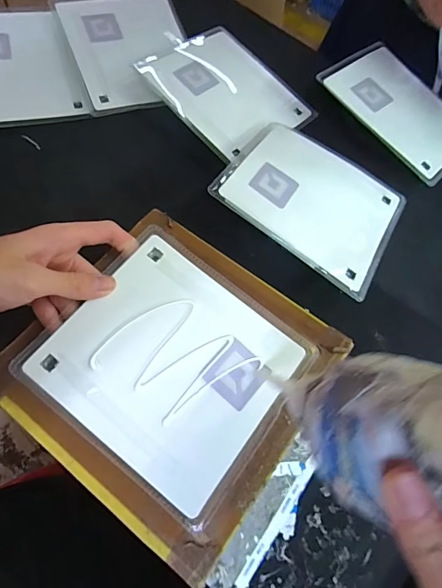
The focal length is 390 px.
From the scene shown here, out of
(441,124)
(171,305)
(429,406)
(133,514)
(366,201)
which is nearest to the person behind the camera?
(429,406)

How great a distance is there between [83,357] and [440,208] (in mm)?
404

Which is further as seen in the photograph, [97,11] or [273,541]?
[97,11]

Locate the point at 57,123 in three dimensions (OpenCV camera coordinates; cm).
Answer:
(-19.3, -20.1, 45.6)

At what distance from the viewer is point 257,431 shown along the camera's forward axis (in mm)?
285

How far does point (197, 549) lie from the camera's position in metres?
0.25

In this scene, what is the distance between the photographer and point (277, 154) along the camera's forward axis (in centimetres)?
39.7

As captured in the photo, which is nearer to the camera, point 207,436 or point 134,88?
point 207,436

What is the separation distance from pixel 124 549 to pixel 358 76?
0.57 meters

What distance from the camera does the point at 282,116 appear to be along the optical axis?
45.1cm

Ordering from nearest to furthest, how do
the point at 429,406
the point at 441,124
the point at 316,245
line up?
the point at 429,406 → the point at 316,245 → the point at 441,124

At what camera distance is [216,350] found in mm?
302

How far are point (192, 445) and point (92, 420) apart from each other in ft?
0.23

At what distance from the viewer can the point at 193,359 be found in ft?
0.98

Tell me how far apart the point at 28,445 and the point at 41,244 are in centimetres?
89.8

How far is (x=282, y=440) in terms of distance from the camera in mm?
283

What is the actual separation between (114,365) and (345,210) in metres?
0.27

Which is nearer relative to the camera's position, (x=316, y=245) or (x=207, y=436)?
(x=207, y=436)

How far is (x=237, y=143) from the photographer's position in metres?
0.42

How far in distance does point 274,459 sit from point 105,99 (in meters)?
0.41

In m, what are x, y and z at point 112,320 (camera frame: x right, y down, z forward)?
(-0.082, 0.020, 0.300)

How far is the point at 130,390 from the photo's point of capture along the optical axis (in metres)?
0.28

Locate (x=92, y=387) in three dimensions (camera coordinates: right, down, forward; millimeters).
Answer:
(-92, 67, 282)
